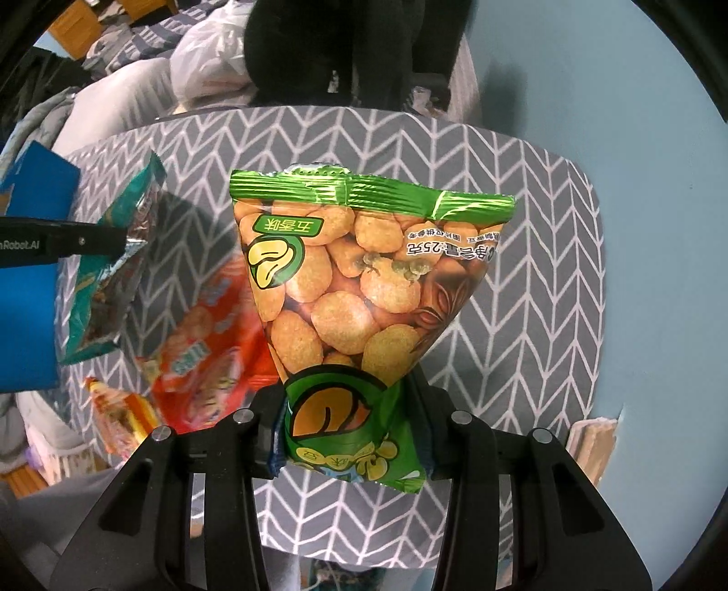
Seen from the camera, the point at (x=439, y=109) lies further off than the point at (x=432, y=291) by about 75.1 centimeters.
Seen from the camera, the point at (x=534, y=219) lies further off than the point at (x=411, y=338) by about 12.4 centimeters.
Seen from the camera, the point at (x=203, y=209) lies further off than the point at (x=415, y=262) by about 14.0 centimeters.
